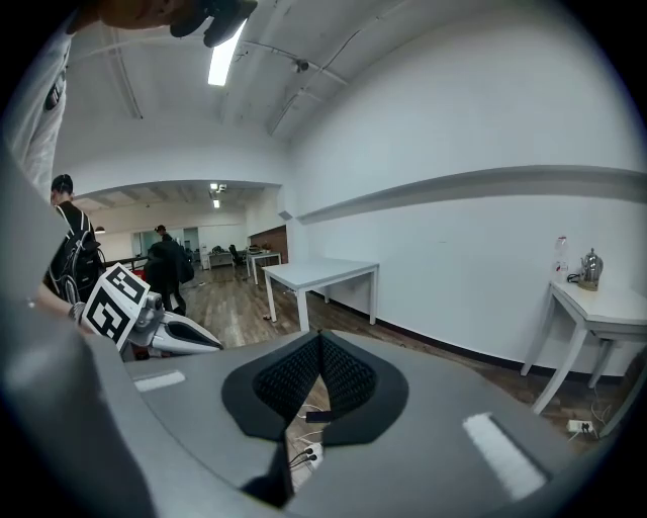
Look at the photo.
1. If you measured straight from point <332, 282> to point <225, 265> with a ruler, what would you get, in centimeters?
645.5 cm
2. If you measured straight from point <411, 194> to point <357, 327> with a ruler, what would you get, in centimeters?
156.3 cm
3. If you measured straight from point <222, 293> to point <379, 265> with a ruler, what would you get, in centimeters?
340.4 cm
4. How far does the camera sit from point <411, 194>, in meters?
1.228 m
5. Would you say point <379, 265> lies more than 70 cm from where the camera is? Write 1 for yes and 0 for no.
1
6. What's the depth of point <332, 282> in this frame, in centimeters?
126.4 cm
